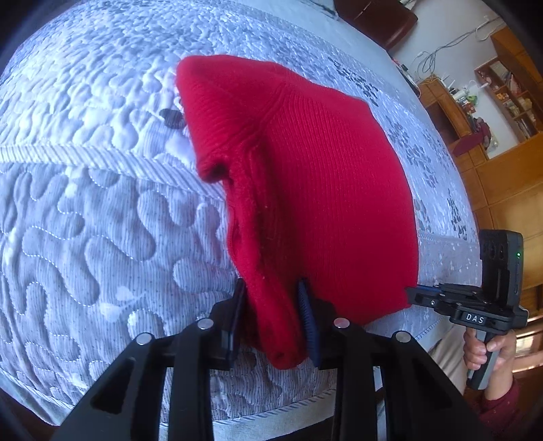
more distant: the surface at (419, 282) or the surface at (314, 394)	surface at (419, 282)
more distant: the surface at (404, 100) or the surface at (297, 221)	surface at (404, 100)
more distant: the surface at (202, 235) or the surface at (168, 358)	surface at (202, 235)
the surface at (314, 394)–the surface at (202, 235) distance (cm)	14.3
